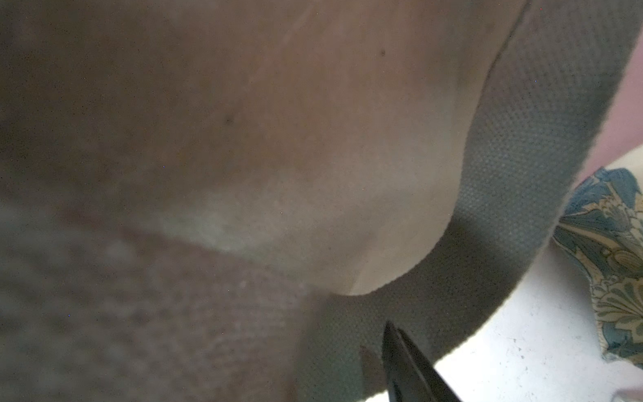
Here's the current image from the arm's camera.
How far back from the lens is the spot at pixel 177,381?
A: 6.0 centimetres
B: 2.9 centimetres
A

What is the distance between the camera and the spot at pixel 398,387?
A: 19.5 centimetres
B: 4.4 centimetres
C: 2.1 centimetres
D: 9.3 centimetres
D

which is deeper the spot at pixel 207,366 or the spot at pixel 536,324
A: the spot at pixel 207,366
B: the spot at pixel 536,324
B

